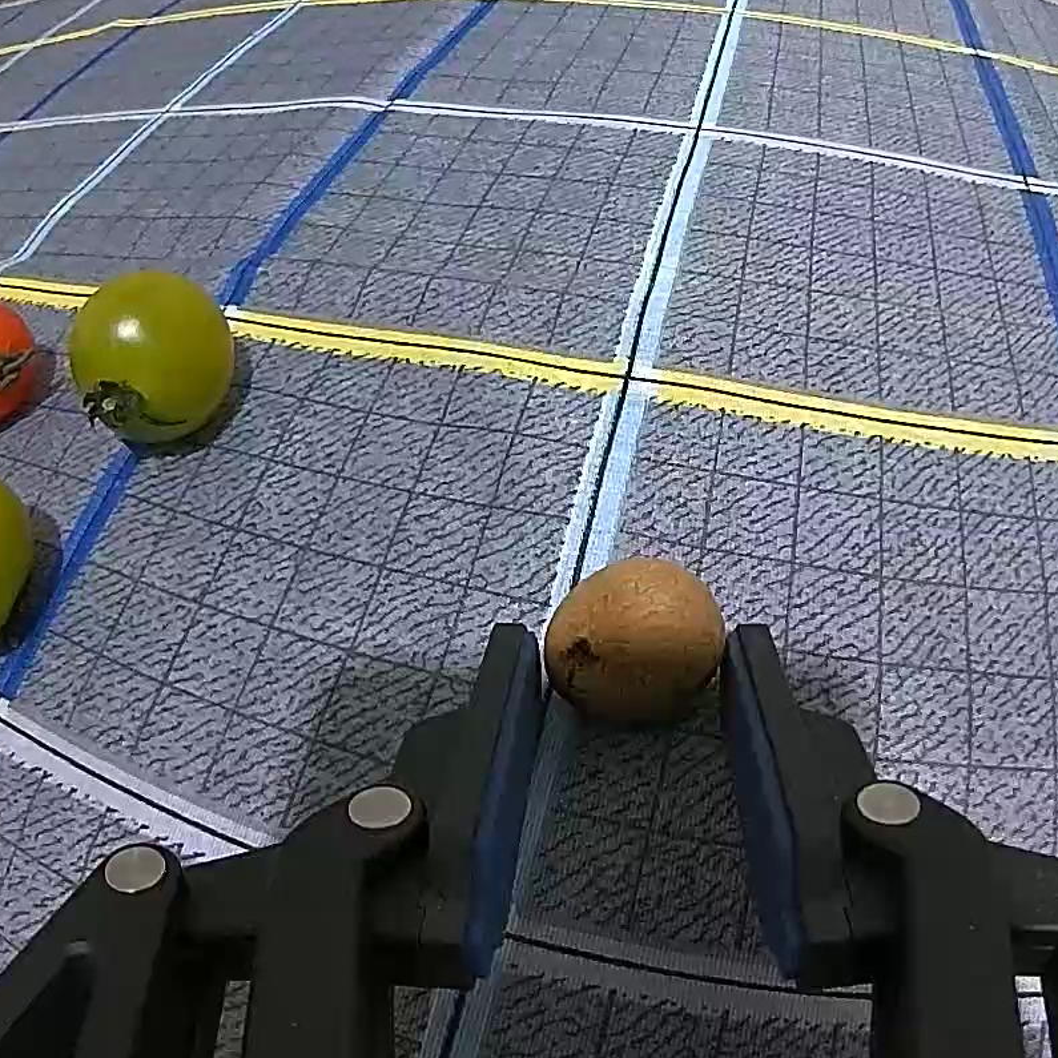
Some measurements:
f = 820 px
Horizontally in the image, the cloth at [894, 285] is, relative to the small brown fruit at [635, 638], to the right.
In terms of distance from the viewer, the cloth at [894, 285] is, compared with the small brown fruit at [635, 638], farther.
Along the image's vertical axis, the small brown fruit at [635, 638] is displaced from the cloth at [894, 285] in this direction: down.
